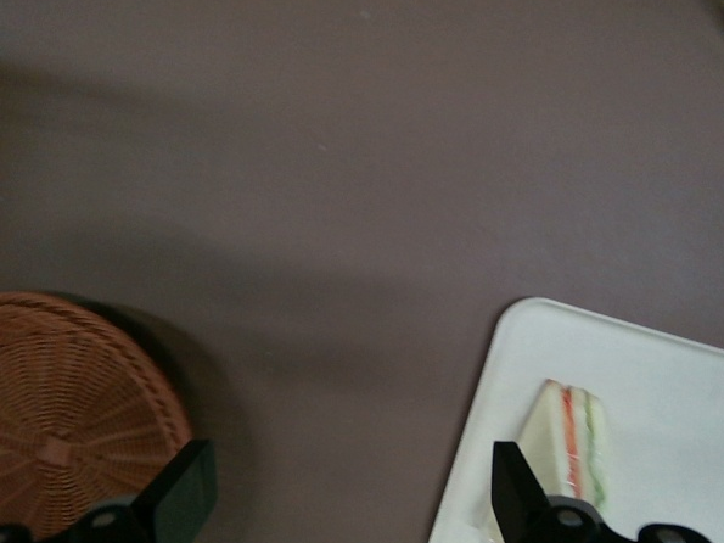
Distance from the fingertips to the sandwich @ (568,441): 288 mm.
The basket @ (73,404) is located 369 mm from the end effector's fingertips.
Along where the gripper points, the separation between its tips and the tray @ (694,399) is 213 mm.
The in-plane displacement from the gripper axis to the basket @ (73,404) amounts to 267 mm to the left and 85 mm down.
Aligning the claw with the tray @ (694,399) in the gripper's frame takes 262 mm to the right and 70 mm down.
